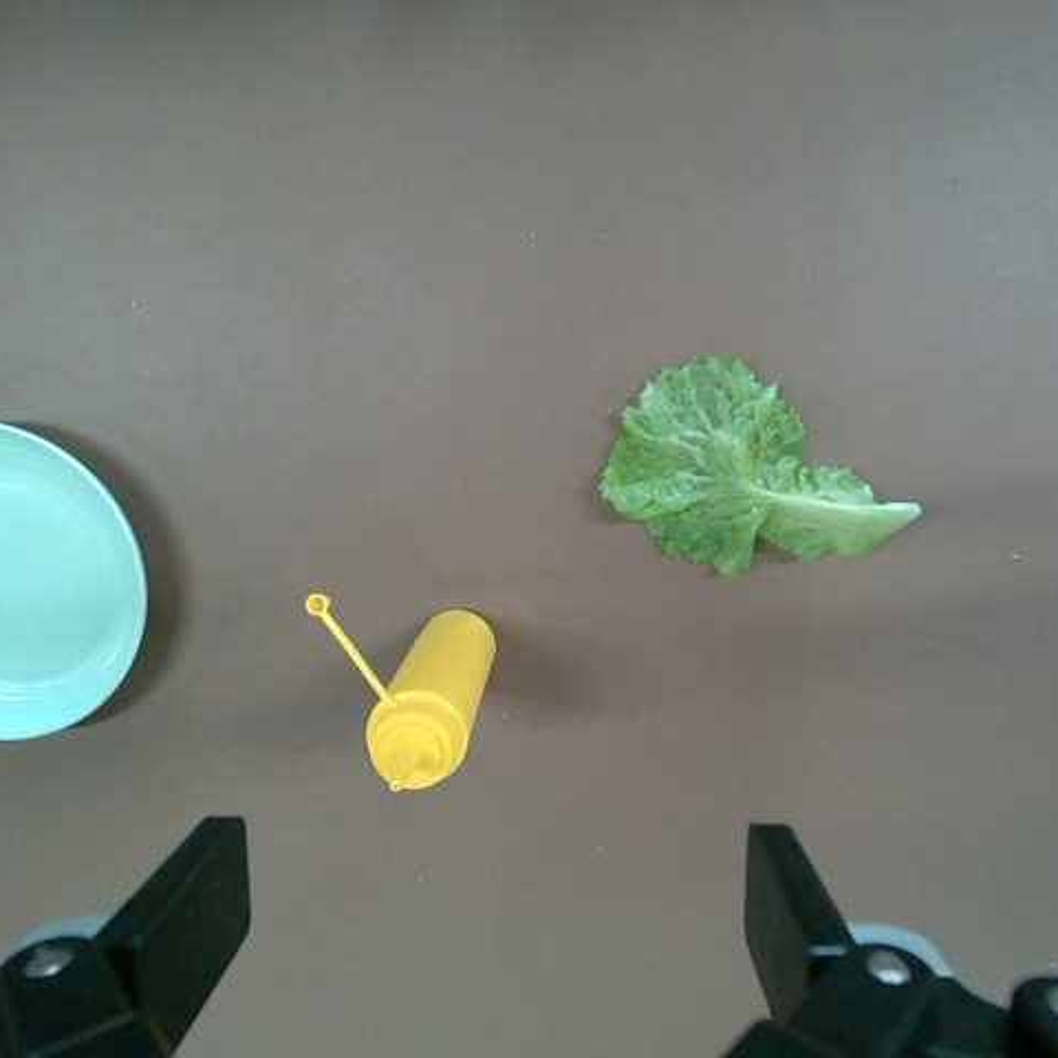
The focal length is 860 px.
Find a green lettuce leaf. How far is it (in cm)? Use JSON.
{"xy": [710, 468], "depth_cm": 49.1}
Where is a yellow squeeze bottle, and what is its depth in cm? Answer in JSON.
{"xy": [426, 715], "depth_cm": 38.5}
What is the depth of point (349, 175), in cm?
48.3
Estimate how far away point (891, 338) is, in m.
0.491
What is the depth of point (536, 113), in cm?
47.5
